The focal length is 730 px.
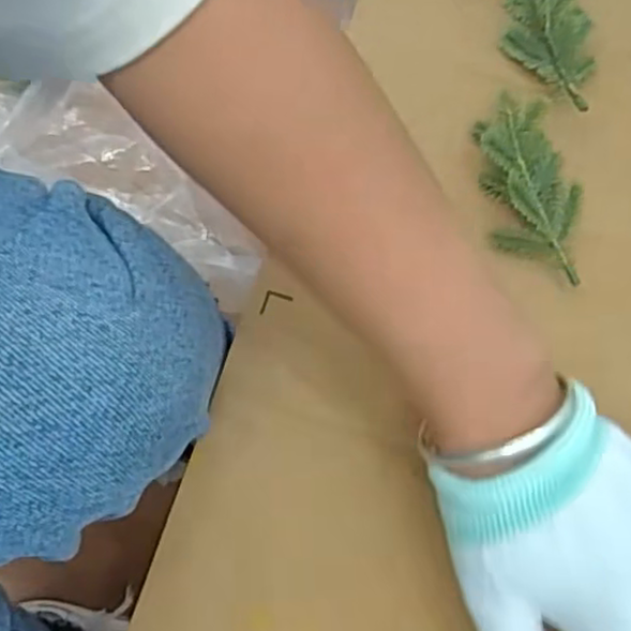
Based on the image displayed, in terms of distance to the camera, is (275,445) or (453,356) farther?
(275,445)

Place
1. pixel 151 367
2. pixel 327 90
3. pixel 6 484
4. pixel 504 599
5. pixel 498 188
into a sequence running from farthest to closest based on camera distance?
pixel 498 188 → pixel 504 599 → pixel 327 90 → pixel 151 367 → pixel 6 484

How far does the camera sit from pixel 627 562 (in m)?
0.26

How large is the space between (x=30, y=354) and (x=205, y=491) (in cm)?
15.1

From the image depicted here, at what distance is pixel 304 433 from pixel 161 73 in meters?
0.17

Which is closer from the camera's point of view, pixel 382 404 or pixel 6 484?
pixel 6 484

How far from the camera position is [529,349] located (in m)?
0.27

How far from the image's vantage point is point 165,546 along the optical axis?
317 millimetres

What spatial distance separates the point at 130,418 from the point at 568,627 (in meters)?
0.17

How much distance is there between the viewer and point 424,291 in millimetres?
267

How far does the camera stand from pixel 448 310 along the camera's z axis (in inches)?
10.54

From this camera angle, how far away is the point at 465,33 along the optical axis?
15.02 inches

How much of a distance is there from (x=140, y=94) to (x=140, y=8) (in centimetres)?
3.2

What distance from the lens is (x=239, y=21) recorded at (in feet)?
0.72

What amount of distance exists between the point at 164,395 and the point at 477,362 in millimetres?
117

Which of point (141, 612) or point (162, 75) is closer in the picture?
point (162, 75)

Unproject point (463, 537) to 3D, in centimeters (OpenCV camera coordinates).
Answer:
(5.5, 8.3, 27.6)

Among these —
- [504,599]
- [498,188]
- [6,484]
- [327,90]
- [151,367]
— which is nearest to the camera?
[6,484]

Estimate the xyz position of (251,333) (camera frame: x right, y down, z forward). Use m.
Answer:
(-0.030, 0.008, 0.338)

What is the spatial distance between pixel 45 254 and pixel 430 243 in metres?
0.13

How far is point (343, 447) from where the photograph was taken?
0.34m

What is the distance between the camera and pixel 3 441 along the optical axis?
0.19 meters

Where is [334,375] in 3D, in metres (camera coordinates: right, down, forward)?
(0.009, 0.028, 0.338)
